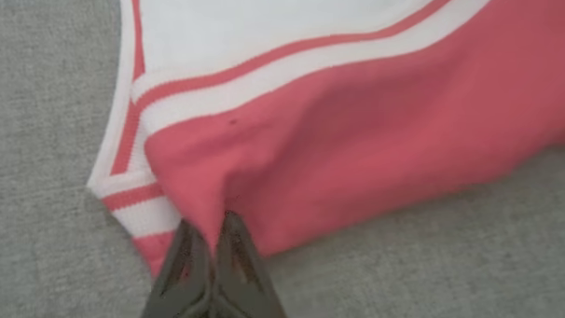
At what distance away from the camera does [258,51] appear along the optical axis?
12.0cm

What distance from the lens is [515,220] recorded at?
12.9cm

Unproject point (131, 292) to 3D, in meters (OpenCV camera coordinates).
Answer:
(-0.033, 0.030, 0.098)

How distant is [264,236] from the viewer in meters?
0.105

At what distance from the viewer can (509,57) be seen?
0.135 m

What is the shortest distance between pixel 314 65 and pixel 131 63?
51 millimetres

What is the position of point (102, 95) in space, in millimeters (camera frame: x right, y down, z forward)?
(-50, -18, 122)

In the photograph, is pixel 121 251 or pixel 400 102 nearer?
pixel 121 251

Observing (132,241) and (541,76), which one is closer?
(132,241)

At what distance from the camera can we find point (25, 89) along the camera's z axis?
11.8 centimetres

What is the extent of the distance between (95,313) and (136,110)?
2.05 inches

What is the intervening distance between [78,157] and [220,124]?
39mm

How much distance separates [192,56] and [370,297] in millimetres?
74

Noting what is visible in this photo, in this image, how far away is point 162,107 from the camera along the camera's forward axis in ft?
0.354

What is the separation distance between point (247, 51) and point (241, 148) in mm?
31

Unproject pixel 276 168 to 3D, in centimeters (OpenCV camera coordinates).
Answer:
(-0.2, 0.2, 10.8)

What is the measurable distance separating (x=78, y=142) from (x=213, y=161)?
0.040 meters

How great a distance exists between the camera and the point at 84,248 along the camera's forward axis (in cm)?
10.0

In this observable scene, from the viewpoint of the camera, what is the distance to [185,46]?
12.2 cm

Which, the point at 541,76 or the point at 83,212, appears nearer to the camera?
the point at 83,212

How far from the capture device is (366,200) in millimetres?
114
